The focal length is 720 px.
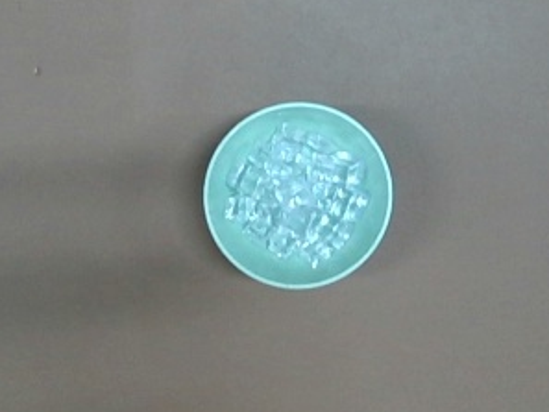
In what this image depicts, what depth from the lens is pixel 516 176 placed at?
57.2 centimetres

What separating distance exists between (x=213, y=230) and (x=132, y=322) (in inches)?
4.82

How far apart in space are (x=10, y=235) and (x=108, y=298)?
0.306ft

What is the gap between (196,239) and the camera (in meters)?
0.574

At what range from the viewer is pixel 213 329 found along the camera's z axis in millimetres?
587

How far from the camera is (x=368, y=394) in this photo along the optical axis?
0.601m

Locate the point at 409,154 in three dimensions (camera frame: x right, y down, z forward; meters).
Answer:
(0.106, -0.041, 0.567)

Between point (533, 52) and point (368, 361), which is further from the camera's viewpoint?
point (368, 361)

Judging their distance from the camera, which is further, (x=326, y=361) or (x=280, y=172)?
(x=326, y=361)

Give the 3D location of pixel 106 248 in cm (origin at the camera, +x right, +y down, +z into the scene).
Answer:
(-13.5, 3.4, 57.3)

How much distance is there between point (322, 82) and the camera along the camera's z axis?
555mm

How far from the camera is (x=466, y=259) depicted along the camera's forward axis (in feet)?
1.912

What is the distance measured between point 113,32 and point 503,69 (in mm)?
303

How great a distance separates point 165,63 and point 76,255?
0.557ft

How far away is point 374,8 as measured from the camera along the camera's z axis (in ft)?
1.791

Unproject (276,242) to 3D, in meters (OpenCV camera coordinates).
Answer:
(0.001, 0.028, 0.551)

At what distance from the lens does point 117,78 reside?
550mm

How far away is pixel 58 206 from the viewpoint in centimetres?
56.6

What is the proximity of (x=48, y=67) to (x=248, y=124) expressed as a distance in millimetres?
164

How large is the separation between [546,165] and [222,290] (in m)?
0.277
